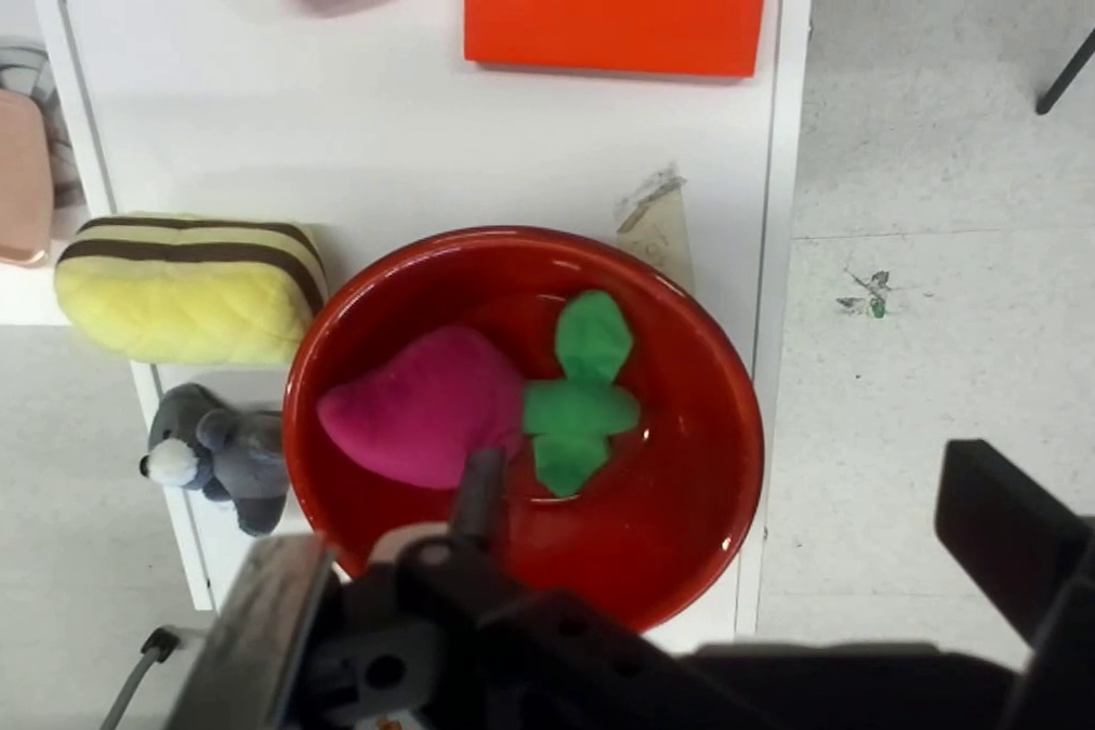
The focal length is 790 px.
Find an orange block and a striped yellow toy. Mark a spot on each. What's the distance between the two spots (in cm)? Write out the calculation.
Orange block: pixel (650, 36), depth ≈ 24.2 cm
Striped yellow toy: pixel (193, 290), depth ≈ 25.0 cm
Gap across the image ≈ 16.3 cm
Depth gap = 25.0 - 24.2 = 0.8 cm
Distance = √(gap across the image² + depth gap²) = √(16.3² + 0.8²) = 16.3 cm
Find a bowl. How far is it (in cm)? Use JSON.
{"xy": [635, 542], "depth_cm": 29.3}
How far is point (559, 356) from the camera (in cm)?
28.2
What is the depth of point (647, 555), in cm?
28.6
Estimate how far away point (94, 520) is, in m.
1.426
